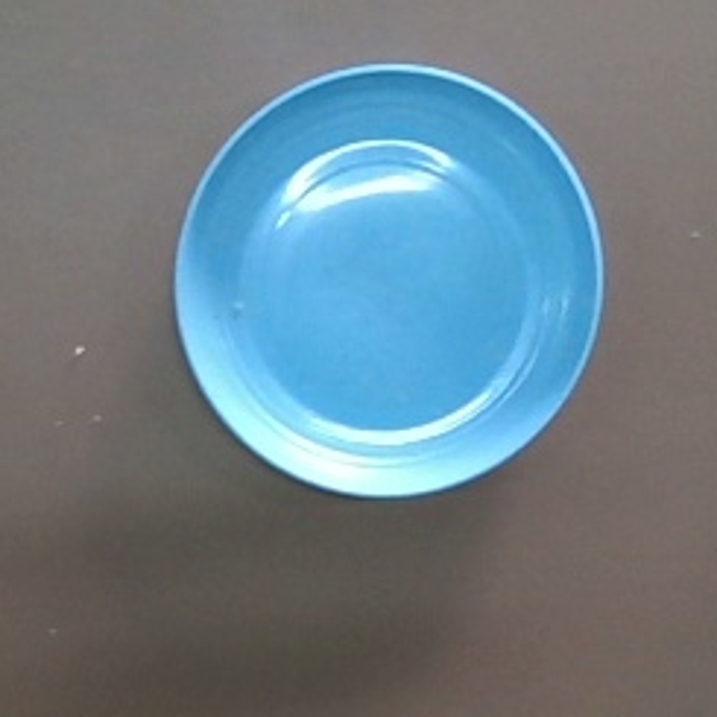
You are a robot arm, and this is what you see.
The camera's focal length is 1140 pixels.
- true width of the blue plate @ <390, 247>: 19.7 centimetres
